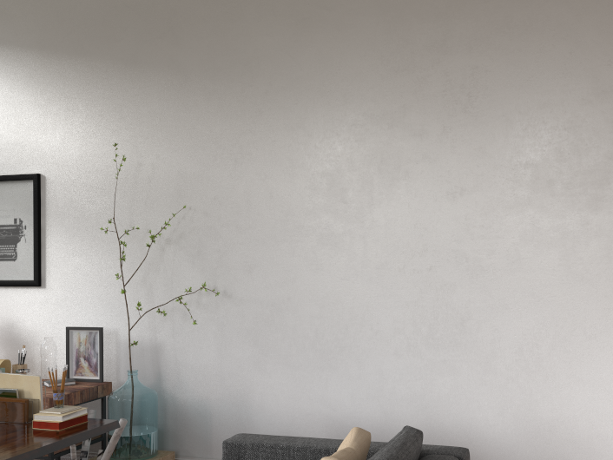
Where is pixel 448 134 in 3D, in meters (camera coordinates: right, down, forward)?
(0.87, -0.59, 4.67)

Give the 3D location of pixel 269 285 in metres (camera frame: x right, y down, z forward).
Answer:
(-0.24, 0.36, 5.04)

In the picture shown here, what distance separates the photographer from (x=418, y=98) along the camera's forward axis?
4.74m

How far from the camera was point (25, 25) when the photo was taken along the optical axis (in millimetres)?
5773

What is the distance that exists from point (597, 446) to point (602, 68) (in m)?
2.18

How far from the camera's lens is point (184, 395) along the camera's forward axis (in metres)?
5.23

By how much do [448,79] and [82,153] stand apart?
2.64 metres

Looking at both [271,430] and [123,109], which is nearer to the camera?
[271,430]

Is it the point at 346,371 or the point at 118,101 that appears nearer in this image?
the point at 346,371

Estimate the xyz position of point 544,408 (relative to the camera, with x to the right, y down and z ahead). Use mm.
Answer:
(1397, 1046, 4418)

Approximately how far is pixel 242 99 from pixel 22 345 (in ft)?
7.98

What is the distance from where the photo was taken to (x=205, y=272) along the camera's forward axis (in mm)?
5211

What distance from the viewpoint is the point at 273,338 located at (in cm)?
502

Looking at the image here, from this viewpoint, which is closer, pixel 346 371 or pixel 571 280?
pixel 571 280

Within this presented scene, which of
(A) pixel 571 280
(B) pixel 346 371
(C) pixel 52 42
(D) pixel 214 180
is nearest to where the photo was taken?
(A) pixel 571 280

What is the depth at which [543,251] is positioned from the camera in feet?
14.6

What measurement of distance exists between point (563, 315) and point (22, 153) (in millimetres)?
3953

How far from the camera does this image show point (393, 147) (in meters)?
4.79

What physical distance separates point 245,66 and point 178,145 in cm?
71

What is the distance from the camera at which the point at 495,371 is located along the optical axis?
4.52 meters

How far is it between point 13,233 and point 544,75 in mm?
3866

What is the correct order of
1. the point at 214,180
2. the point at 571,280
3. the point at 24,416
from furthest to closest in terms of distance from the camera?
the point at 214,180, the point at 571,280, the point at 24,416

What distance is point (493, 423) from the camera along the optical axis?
14.8ft
